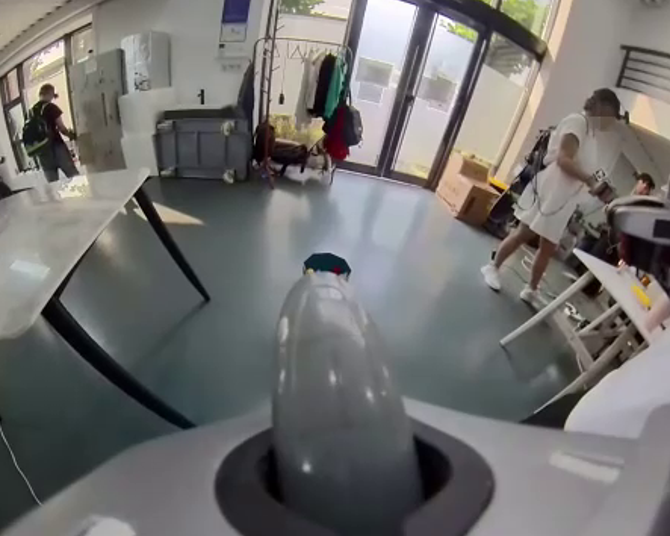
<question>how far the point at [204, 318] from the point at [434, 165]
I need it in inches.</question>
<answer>128.1 in</answer>
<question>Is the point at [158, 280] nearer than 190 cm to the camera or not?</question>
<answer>yes</answer>
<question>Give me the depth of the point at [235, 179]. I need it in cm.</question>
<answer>227.9 cm</answer>
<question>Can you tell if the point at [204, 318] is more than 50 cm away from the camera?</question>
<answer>yes</answer>
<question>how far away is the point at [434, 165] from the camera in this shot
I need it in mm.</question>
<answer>2924 mm</answer>
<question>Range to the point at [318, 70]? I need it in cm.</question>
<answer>184.3 cm</answer>
